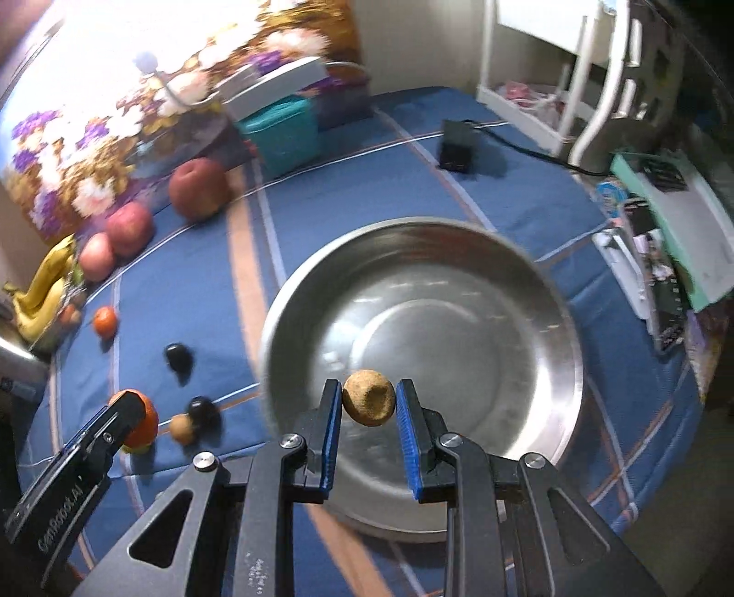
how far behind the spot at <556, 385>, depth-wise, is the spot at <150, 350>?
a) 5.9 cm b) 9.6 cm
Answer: a
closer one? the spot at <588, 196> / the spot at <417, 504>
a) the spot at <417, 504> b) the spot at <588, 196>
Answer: a
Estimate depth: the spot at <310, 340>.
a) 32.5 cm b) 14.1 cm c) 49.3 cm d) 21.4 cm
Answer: d
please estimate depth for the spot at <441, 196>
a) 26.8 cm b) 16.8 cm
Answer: a
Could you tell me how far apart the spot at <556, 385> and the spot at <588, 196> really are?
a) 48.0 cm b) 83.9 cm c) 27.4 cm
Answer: c
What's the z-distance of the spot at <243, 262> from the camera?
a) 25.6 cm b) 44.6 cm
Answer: a
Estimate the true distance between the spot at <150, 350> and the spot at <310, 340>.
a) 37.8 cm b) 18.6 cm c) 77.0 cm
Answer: b
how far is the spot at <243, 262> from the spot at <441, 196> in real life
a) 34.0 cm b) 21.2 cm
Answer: b
